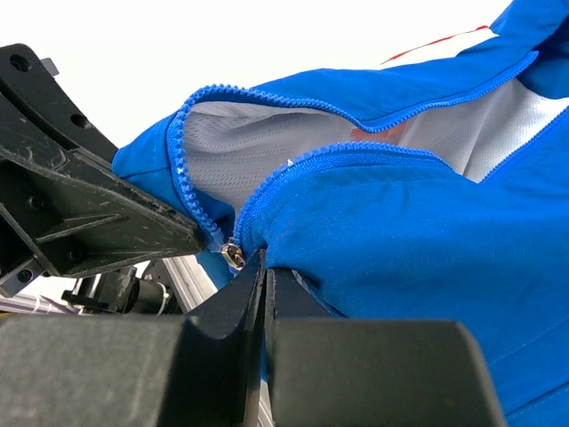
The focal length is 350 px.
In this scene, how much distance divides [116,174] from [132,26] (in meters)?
0.64

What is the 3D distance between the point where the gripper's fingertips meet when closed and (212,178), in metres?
0.04

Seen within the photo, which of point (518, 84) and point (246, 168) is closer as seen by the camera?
point (246, 168)

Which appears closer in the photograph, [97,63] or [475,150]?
[475,150]

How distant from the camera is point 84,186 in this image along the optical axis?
143 mm

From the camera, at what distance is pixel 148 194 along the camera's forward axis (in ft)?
0.48

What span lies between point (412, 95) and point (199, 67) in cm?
62.5

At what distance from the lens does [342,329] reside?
3.4 centimetres

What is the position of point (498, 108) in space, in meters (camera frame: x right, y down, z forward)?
(0.199, -0.103, 0.321)

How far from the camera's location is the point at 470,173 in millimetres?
329

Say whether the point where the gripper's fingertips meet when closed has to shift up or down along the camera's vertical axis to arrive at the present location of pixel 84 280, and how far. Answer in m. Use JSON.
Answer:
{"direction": "down", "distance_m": 0.066}

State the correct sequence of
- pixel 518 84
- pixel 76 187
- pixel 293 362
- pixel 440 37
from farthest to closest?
pixel 440 37 > pixel 518 84 > pixel 76 187 > pixel 293 362

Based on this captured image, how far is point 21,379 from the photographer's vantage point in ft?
0.10

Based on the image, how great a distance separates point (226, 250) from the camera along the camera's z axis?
0.482 ft

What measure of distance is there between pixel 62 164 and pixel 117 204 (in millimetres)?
27

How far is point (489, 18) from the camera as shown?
0.39 meters

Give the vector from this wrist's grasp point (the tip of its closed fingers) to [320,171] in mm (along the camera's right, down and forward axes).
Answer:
(22, -38, 5)

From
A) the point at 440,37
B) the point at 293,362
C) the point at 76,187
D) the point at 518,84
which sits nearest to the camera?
the point at 293,362

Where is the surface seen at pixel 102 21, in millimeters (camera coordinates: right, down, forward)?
(-328, -355, 620)

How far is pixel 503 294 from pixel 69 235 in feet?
0.68

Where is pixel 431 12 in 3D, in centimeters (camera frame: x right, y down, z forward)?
(19.4, -27.2, 45.4)

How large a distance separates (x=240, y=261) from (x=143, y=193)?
50mm

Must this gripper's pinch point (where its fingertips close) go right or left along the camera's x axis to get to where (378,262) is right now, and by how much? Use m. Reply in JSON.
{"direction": "right", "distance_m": 0.043}

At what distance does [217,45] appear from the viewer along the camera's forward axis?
0.73m

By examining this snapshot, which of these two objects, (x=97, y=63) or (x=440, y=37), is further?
(x=97, y=63)

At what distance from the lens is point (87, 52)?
0.63 meters

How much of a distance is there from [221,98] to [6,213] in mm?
107
